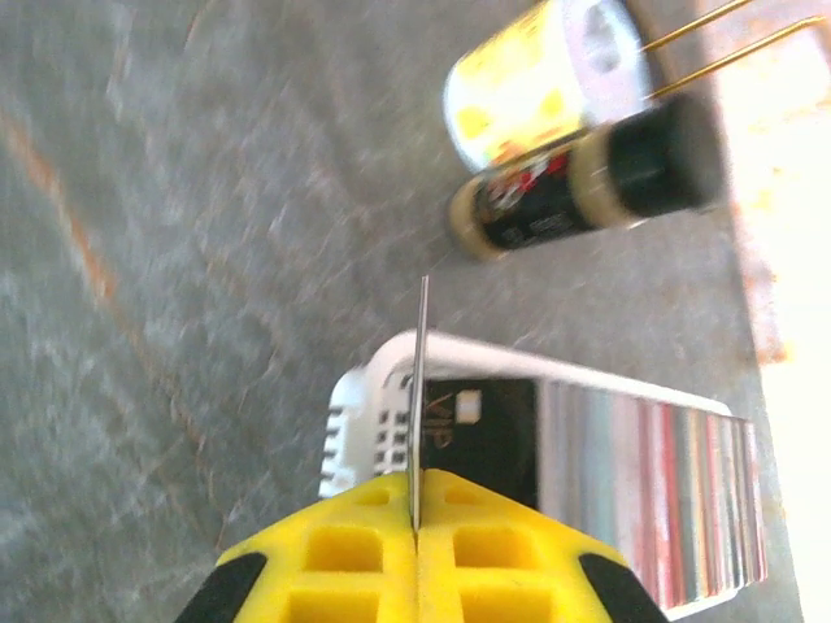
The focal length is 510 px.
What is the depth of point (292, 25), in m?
0.196
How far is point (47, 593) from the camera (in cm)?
12.8
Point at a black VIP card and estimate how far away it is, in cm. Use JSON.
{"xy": [481, 421], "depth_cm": 18.0}
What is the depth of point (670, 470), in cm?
22.1
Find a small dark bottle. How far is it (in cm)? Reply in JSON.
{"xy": [647, 165], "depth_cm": 16.6}
